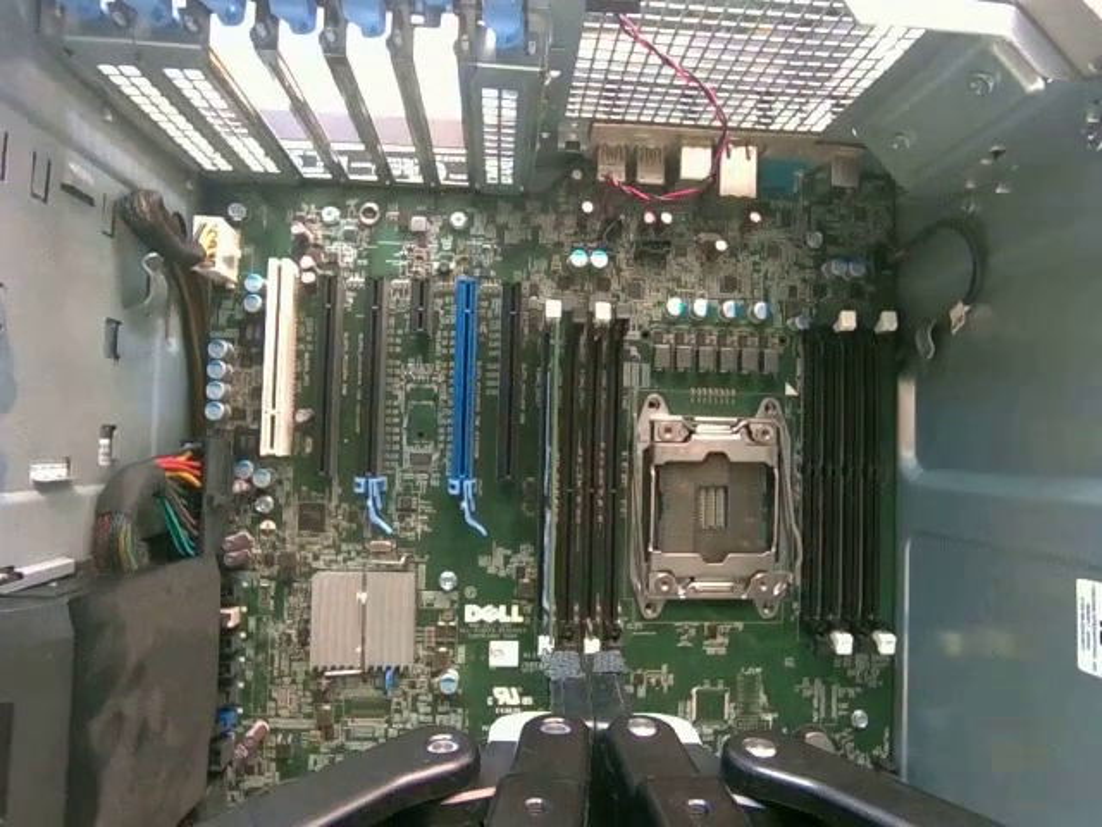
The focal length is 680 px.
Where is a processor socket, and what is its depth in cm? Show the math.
Position in the image: (706, 481)
Edges: (711, 417), (711, 598)
Apparent size = 598 - 417 = 181 px
Real size ≈ 8.4 cm
Depth = focal length × real size / apparent size = 680 × 8.4 / 181 = 31.6 cm
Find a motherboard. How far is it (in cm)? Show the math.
Position in the image: (519, 421)
Edges: (233, 491), (890, 461)
Apparent size = √((890 - 233)² + (491 - 461)²) = 658 px
Real size ≈ 30.5 cm
Depth = focal length × real size / apparent size = 680 × 30.5 / 658 = 31.5 cm
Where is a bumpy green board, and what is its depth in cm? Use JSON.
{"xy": [720, 667], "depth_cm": 31.8}
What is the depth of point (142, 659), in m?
0.219
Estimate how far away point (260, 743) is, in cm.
29.9
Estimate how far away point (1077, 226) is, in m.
0.228
